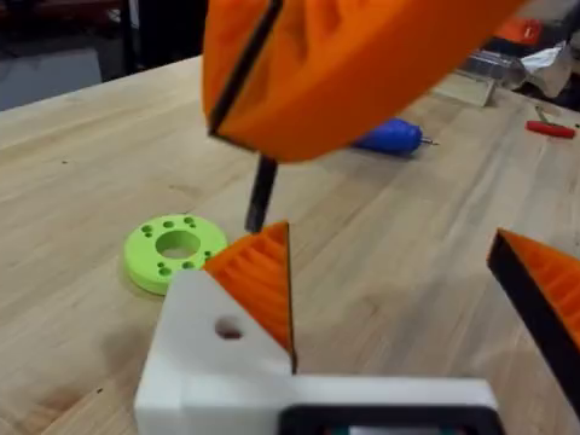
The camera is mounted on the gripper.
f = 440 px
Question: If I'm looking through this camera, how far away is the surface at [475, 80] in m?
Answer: Maybe 0.806 m.

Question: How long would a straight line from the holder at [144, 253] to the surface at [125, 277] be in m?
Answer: The distance is about 0.027 m.

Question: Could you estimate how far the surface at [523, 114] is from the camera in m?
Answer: Its depth is about 0.817 m.

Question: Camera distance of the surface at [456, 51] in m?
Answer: Maybe 0.072 m.

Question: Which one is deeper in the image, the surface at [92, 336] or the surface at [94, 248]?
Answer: The surface at [94, 248] is farther.

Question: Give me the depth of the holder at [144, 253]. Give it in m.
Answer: Roughly 0.373 m.

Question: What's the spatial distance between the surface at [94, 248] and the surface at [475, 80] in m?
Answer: I'd say 0.714 m.

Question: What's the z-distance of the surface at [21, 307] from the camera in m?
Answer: The surface at [21, 307] sits about 0.337 m away.

